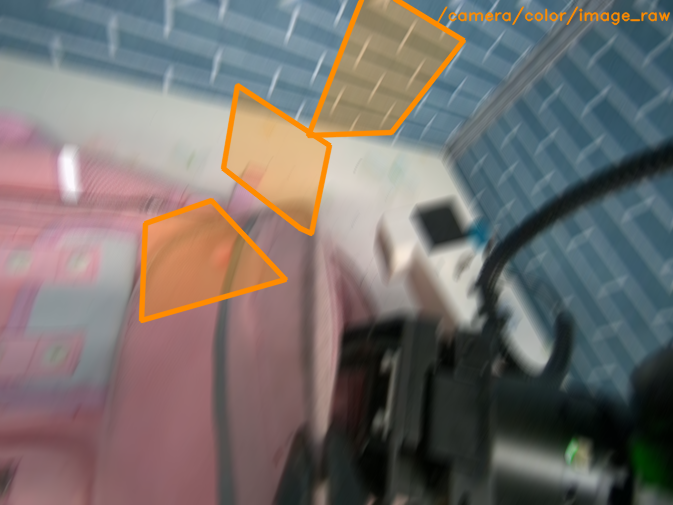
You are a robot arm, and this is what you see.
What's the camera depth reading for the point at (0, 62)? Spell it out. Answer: Thirty centimetres
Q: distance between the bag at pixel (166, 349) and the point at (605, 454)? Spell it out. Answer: Twenty-three centimetres
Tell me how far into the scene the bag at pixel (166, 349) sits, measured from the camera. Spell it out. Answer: Eighteen centimetres
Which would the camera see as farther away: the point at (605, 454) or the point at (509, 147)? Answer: The point at (509, 147)
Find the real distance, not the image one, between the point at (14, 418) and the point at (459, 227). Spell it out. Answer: Twenty-seven centimetres
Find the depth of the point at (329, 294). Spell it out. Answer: Twelve centimetres
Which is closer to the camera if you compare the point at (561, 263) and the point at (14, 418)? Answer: The point at (14, 418)
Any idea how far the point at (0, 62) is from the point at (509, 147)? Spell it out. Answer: Eighty-four centimetres
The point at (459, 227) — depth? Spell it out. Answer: Seventeen centimetres
